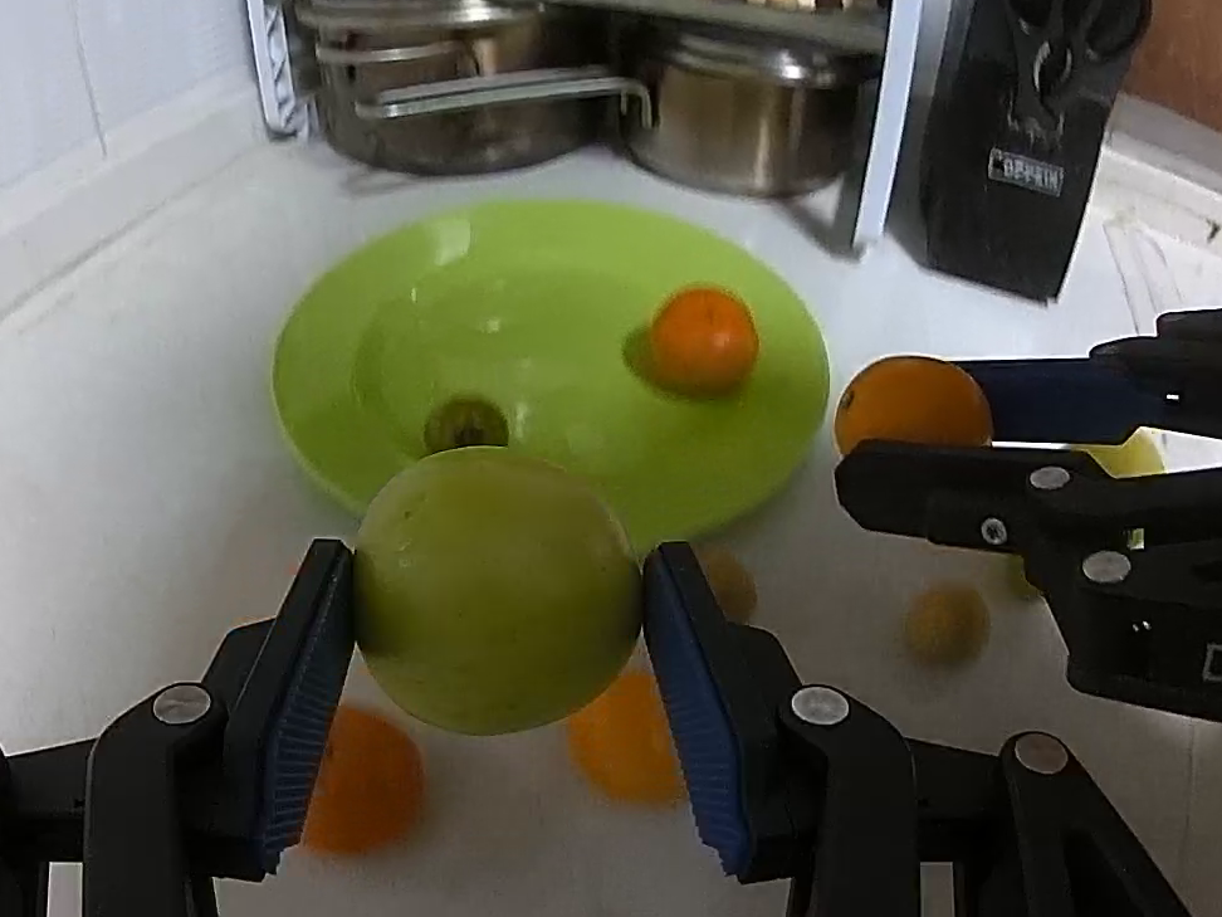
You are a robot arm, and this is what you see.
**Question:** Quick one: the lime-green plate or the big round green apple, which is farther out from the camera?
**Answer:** The lime-green plate sits farther back.

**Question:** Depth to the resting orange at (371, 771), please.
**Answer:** The resting orange at (371, 771) sits about 161 mm away.

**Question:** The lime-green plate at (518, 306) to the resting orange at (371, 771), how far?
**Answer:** Straight line: 226 mm.

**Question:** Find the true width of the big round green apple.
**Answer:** Somewhere near 43 mm.

